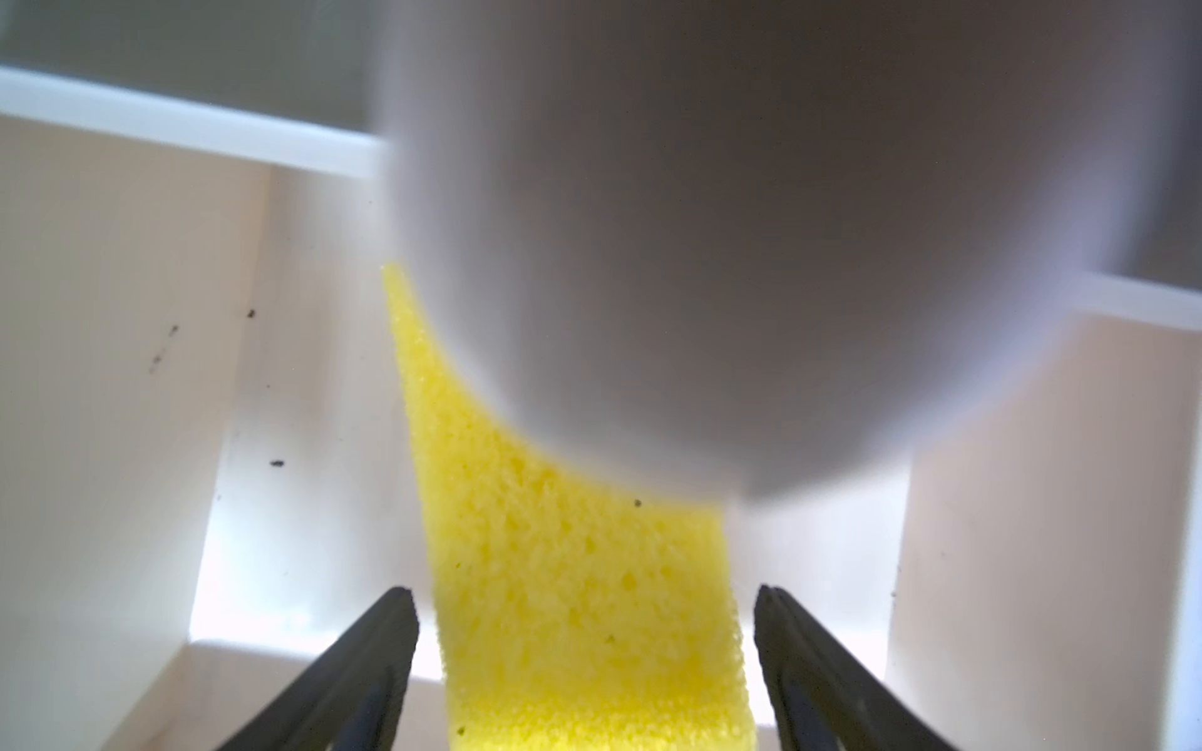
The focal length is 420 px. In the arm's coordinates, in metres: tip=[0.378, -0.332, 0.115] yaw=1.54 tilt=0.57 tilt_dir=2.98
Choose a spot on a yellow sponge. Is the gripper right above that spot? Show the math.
Yellow sponge: at (552, 552)
Going straight down, the gripper lands at: (591, 607)
Error right in the picture ≈ -0.009 m
Error up in the picture ≈ 0.014 m
Picture right, in the arm's axes = (cos(yaw), sin(yaw)) = (cos(1.54), sin(1.54)) = (0.031, 1.000)
Picture up, in the arm's axes = (-sin(yaw), cos(yaw)) = (-1.000, 0.031)
Move = error right * picture right + error up * picture up = -0.009 * (0.031, 1.000) + 0.014 * (-1.000, 0.031) = (-0.014, -0.009) m
Target = tip + move = (0.378, -0.332) + (-0.014, -0.009) = (0.364, -0.341) m
Length of the move = sqrt((-0.014)^2 + (-0.009)^2) = 0.017 m
Lined up (within 0.02 m)? 0.017 < 0.02, so yes
